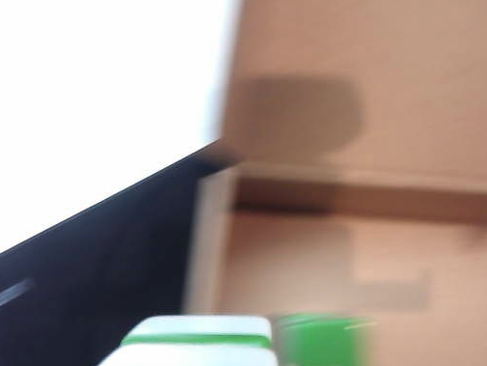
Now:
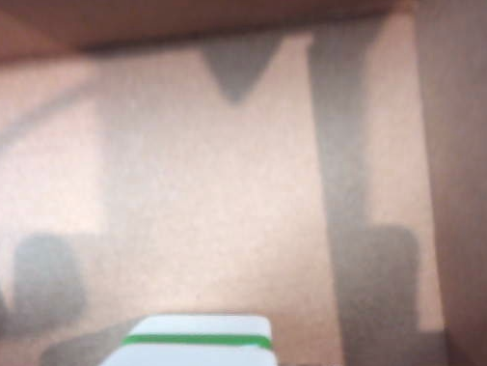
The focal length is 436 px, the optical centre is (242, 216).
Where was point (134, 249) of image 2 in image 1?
[424, 310]
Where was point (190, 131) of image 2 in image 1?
[457, 261]
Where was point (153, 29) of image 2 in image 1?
[450, 215]
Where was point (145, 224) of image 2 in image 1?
[431, 299]
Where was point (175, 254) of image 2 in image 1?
[443, 317]
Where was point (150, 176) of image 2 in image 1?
[437, 277]
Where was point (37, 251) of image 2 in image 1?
[380, 301]
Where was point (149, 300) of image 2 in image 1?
[428, 337]
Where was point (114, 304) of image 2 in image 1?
[411, 335]
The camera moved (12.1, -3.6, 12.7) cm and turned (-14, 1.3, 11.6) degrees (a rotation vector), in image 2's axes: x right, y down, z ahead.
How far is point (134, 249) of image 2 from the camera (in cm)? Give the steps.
Same point in image 1: (424, 310)
Lens distortion: small
With the camera's turn undone = (424, 310) rotated by (14, -1.3, -11.6) degrees = (415, 166)
Parallax in x = 415 − 134 = 281 px
Pixels from centre = 415 − 242 = 173 px
Depth = (focal length × move right − pixels from centre × move ahead) / parallax = (436 × 12.1 − 173 × 12.7) / 281 = (5275.6 − 2197.1) / 281 = 3078.5 / 281 = 11.0 cm
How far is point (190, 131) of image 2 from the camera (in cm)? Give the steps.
Same point in image 1: (457, 261)
Lens distortion: small
With the camera's turn undone = (457, 261) rotated by (14, -1.3, -11.6) degrees = (442, 111)
Parallax in x = 442 − 190 = 252 px
Pixels from centre = 442 − 242 = 200 px
Depth = (focal length × move right − pixels from centre × move ahead) / parallax = (436 × 12.1 − 200 × 12.7) / 252 = (5275.6 − 2540) / 252 = 2735.6 / 252 = 10.9 cm
